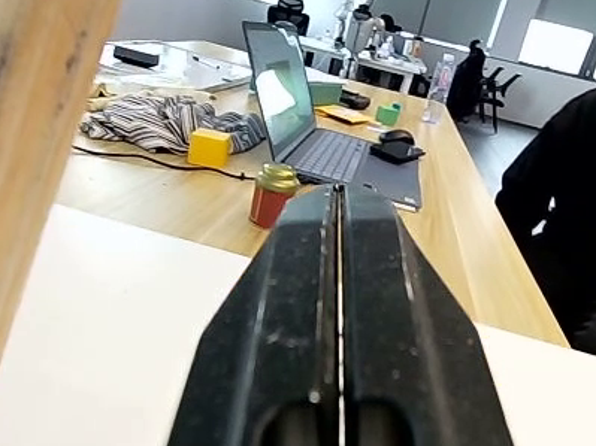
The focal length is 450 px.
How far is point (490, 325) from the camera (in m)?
0.489
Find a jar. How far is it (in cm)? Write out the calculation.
Position in the image: (278, 184)
Endpoints: (254, 222), (287, 166)
Apparent size = sqrt((287 - 254)**2 + (222 - 166)**2) = 65 px
Real size ~ 8.1 cm
Depth = focal length * real size / apparent size = 450 * 8.1 / 65 = 56.1 cm
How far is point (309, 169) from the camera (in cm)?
80.1
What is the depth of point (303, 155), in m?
0.882
